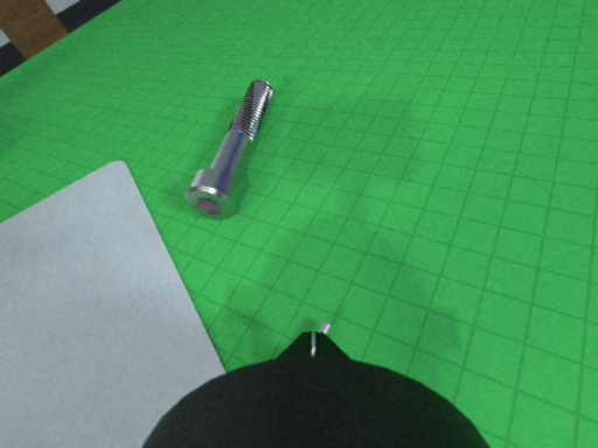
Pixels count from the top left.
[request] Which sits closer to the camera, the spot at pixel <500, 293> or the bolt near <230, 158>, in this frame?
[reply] The spot at pixel <500, 293>
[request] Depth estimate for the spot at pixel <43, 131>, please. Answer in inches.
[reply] Around 13.9 inches
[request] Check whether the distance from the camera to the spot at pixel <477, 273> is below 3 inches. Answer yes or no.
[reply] No
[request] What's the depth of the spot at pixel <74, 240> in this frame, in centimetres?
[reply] Around 23.4 centimetres
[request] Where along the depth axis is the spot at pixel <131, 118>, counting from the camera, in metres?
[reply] Around 0.328 metres
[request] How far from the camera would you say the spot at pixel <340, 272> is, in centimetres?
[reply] Around 17.4 centimetres
